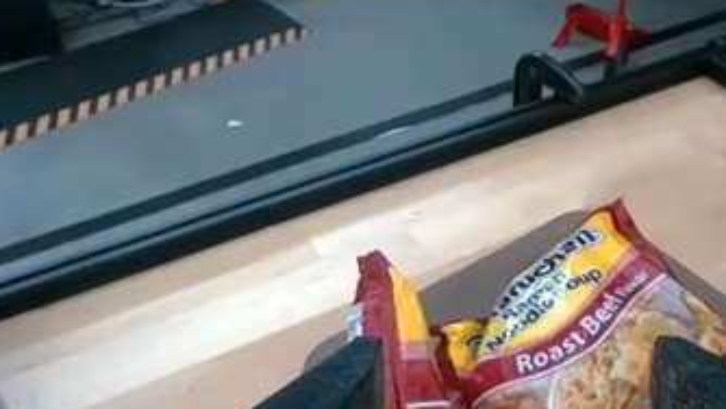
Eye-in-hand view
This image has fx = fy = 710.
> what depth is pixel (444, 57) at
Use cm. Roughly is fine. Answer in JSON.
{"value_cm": 250}
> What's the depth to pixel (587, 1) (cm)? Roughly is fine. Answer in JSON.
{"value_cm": 277}
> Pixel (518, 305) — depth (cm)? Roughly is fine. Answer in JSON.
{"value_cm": 34}
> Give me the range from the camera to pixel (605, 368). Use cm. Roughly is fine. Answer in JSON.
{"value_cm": 30}
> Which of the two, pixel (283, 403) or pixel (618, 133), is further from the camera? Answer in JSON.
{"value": "pixel (618, 133)"}
